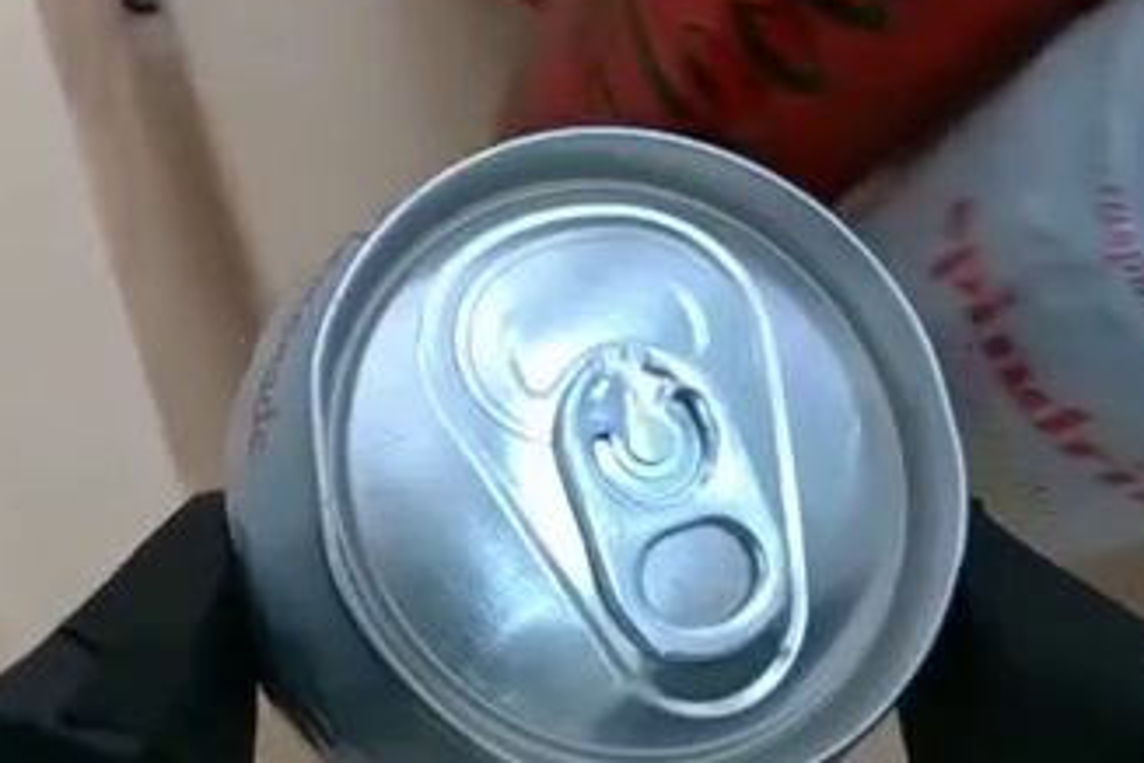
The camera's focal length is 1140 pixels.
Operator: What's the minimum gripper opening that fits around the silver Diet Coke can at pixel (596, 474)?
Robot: 5.9 centimeters
